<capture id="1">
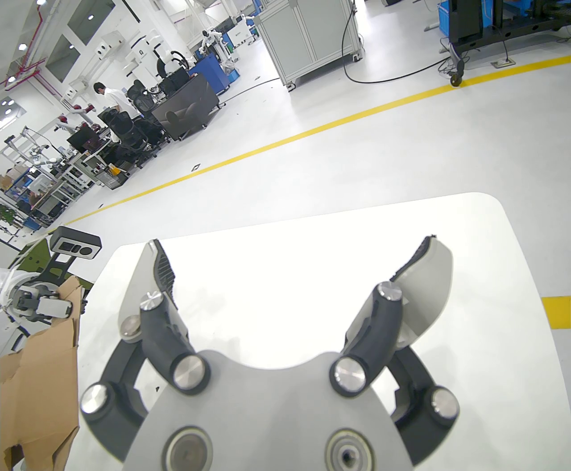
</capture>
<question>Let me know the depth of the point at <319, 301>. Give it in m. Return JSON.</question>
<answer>{"answer_m": 0.30}</answer>
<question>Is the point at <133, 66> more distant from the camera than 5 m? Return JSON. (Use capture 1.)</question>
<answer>{"answer": false}</answer>
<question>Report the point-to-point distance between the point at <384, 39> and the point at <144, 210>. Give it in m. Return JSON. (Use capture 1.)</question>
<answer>{"answer_m": 3.41}</answer>
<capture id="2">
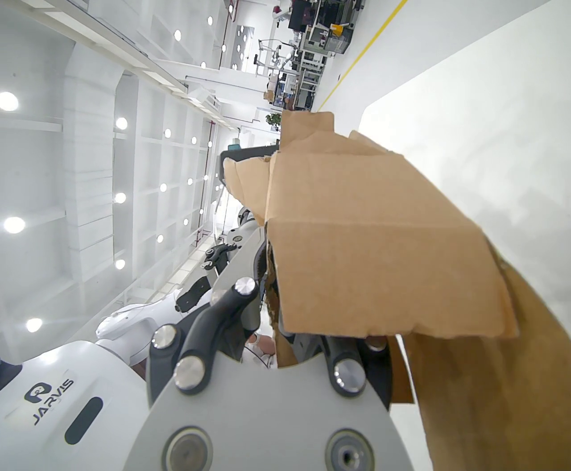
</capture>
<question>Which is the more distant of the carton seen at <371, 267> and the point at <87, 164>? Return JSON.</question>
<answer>{"answer": "point at <87, 164>"}</answer>
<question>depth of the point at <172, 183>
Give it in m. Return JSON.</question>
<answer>{"answer_m": 5.69}</answer>
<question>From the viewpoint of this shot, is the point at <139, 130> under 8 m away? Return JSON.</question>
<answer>{"answer": true}</answer>
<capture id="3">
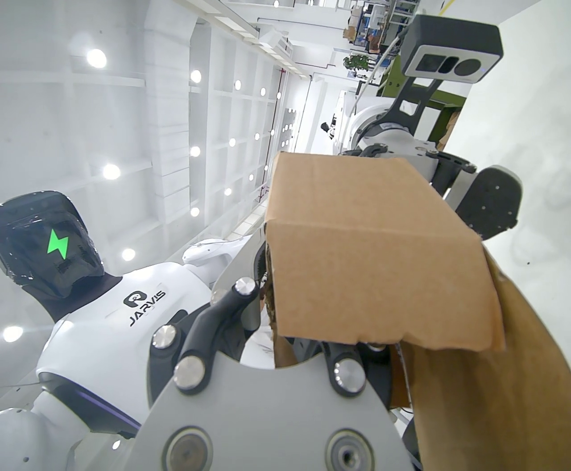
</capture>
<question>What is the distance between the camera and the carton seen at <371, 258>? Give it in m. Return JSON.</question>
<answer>{"answer_m": 0.07}</answer>
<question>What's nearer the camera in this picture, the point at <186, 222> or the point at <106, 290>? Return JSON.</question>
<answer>{"answer": "point at <106, 290>"}</answer>
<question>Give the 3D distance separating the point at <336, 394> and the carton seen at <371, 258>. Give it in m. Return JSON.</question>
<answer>{"answer_m": 0.04}</answer>
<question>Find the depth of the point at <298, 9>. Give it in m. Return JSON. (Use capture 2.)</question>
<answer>{"answer_m": 2.71}</answer>
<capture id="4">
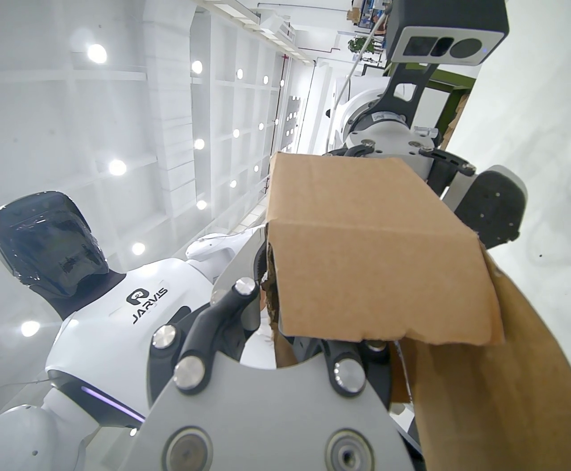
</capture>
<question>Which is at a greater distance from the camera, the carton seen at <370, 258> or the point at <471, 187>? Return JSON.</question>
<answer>{"answer": "point at <471, 187>"}</answer>
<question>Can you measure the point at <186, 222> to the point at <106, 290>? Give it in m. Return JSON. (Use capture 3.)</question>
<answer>{"answer_m": 5.15}</answer>
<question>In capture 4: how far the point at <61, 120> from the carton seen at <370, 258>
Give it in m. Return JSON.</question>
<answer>{"answer_m": 4.33}</answer>
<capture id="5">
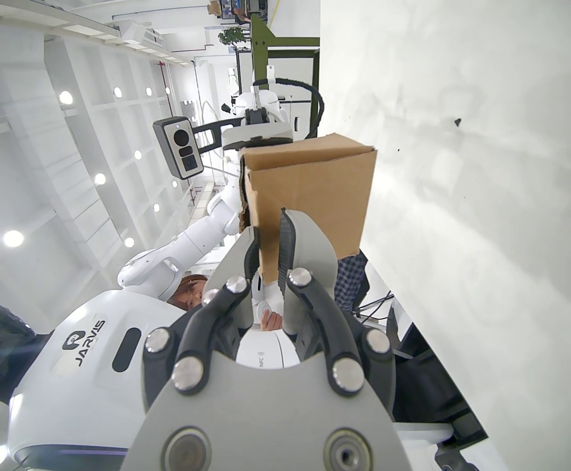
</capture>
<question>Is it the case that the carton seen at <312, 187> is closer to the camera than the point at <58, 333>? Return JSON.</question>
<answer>{"answer": true}</answer>
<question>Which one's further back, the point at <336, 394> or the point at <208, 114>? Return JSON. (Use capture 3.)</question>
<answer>{"answer": "point at <208, 114>"}</answer>
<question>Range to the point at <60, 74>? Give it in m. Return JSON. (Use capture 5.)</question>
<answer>{"answer_m": 3.34}</answer>
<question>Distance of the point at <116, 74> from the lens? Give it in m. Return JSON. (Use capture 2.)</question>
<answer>{"answer_m": 3.77}</answer>
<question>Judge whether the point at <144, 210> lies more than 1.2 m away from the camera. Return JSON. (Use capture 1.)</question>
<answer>{"answer": true}</answer>
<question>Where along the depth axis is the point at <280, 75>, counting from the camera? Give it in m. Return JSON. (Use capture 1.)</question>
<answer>{"answer_m": 2.26}</answer>
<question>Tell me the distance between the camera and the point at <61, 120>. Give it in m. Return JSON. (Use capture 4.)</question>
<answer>{"answer_m": 2.70}</answer>
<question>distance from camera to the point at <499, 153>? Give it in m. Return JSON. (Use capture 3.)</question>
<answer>{"answer_m": 0.32}</answer>
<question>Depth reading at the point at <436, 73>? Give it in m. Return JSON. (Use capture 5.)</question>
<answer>{"answer_m": 0.22}</answer>
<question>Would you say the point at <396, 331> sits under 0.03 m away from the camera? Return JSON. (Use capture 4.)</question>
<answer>{"answer": false}</answer>
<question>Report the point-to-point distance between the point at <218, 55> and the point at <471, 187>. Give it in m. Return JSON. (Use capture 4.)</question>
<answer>{"answer_m": 5.75}</answer>
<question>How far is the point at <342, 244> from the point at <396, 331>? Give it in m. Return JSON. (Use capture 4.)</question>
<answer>{"answer_m": 0.03}</answer>
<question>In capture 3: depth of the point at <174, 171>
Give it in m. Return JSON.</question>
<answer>{"answer_m": 4.51}</answer>
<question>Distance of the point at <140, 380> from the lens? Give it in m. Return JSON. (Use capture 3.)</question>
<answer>{"answer_m": 0.28}</answer>
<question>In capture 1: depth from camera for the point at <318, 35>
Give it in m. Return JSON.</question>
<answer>{"answer_m": 1.92}</answer>
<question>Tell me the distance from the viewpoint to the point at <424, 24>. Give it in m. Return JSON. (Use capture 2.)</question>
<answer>{"answer_m": 1.21}</answer>
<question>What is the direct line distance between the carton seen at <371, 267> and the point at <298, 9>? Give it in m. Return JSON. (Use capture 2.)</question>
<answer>{"answer_m": 3.95}</answer>
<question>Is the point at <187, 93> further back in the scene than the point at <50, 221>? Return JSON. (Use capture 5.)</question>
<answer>{"answer": true}</answer>
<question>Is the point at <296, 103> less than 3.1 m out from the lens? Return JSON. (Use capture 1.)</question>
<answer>{"answer": true}</answer>
